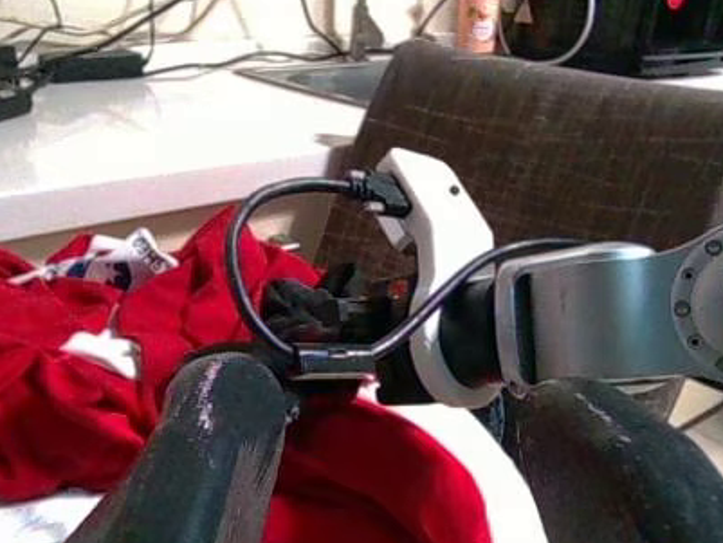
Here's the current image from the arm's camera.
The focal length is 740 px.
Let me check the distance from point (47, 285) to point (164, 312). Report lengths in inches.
2.7 in
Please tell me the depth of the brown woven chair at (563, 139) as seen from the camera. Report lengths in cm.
Depth: 54.6 cm.
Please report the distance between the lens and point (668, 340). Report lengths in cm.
Depth: 25.4 cm.
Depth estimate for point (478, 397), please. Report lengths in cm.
Its depth is about 30.8 cm.
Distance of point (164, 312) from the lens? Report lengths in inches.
Somewhere near 15.6 in.
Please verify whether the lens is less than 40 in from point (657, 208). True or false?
true
